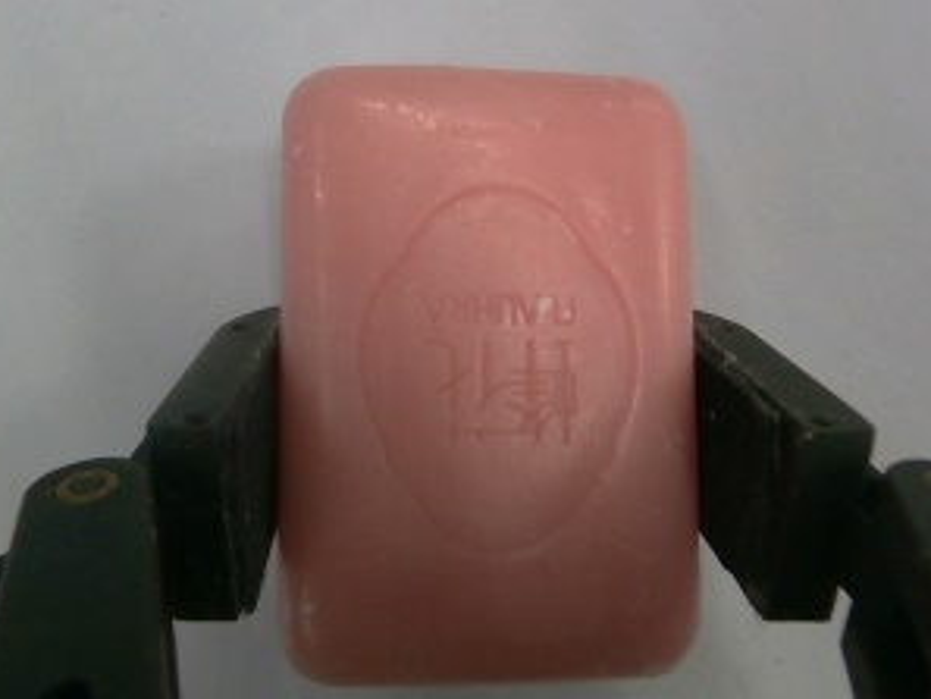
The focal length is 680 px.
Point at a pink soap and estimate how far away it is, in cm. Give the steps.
Position in the image: (490, 393)
Opposite edges: (283, 376), (691, 376)
Size in pixels = 691 - 283 = 408 px
Real size ≈ 4.9 cm
Distance from the camera = focal length * real size / size in pixels = 680 * 4.9 / 408 = 8.2 cm
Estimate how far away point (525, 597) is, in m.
0.079
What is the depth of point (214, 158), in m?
0.109
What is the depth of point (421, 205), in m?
0.079
